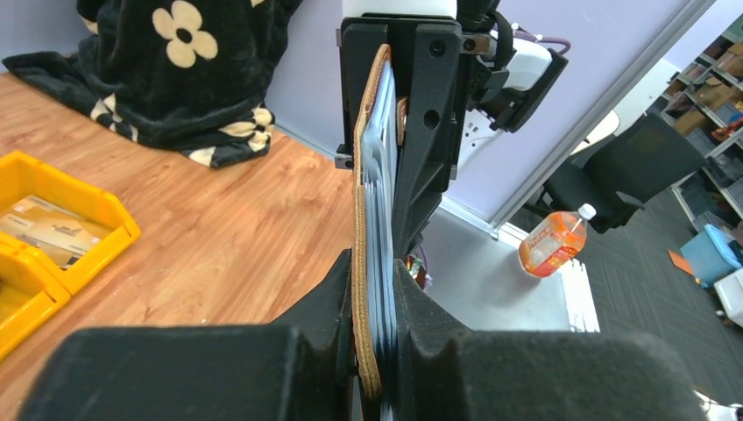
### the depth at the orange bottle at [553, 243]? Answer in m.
Close to 0.838 m.

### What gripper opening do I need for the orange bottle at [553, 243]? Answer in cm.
I'd say 10.0 cm.

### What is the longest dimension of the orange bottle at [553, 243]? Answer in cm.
20.4 cm.

